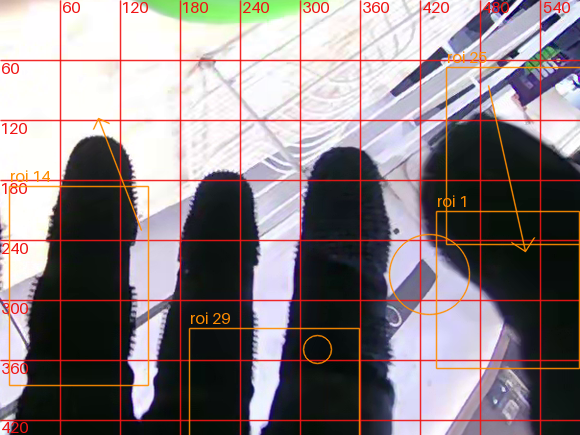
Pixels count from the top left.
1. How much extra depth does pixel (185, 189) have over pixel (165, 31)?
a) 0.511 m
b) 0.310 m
b
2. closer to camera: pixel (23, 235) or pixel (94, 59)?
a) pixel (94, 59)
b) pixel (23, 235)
a
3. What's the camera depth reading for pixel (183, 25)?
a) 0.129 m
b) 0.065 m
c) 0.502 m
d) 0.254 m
d
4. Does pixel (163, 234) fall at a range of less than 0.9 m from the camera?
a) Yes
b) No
a
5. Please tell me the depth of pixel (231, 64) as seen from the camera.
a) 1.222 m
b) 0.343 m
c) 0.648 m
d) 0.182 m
b
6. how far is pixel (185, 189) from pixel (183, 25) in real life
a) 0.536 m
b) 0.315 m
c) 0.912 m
b
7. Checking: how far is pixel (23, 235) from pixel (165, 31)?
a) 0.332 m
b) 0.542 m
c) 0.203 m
c
